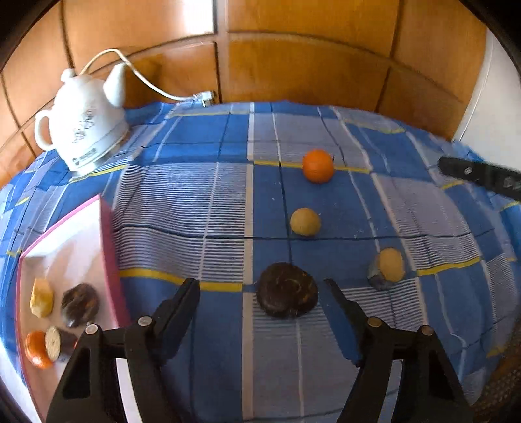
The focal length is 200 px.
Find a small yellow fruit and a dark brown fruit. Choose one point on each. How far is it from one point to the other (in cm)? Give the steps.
Small yellow fruit: pixel (305, 221), depth: about 17.4 cm
Dark brown fruit: pixel (287, 290), depth: about 13.3 cm
Gap across the image: about 5.3 cm
Depth gap = 17.4 - 13.3 = 4.1 cm
Total distance = sqrt(gap across the image^2 + depth gap^2) = sqrt(5.3^2 + 4.1^2) = 6.7 cm
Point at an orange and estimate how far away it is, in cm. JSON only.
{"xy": [318, 166], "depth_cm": 20.7}
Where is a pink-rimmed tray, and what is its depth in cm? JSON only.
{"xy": [108, 247], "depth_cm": 14.7}
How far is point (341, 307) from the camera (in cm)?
7.5
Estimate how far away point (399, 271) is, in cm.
14.1
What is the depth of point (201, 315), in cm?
13.9
